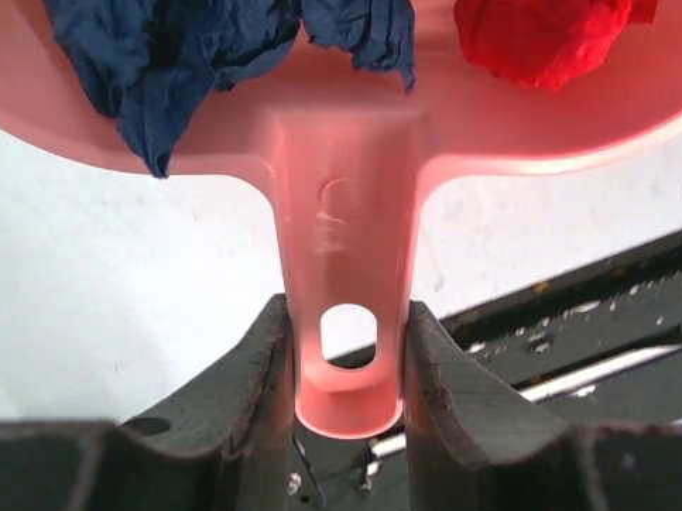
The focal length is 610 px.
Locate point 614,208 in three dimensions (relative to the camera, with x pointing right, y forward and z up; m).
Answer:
(0.172, 0.373, 0.030)

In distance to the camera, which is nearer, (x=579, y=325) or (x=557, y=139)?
(x=557, y=139)

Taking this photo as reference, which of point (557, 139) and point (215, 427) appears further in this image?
point (557, 139)

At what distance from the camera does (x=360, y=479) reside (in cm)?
42.5

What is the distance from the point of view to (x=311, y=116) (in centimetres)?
10.6

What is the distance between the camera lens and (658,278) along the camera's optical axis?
393mm

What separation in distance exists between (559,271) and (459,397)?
1.069 feet

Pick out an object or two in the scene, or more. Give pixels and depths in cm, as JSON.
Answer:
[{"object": "dark blue scrap", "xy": [188, 3], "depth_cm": 9.6}, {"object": "pink dustpan", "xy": [342, 199], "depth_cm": 11.4}]

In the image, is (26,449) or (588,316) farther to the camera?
(588,316)

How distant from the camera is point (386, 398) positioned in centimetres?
14.2

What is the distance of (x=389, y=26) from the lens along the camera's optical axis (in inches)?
4.07

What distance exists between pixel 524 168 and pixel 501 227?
0.911 ft

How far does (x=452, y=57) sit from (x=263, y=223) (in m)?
0.25

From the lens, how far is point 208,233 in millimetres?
355

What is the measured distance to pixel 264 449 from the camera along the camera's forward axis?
0.256ft

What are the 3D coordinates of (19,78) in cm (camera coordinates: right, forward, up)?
(-5.3, 10.0, 2.9)

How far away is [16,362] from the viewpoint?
375mm

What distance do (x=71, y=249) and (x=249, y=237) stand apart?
10.1 centimetres
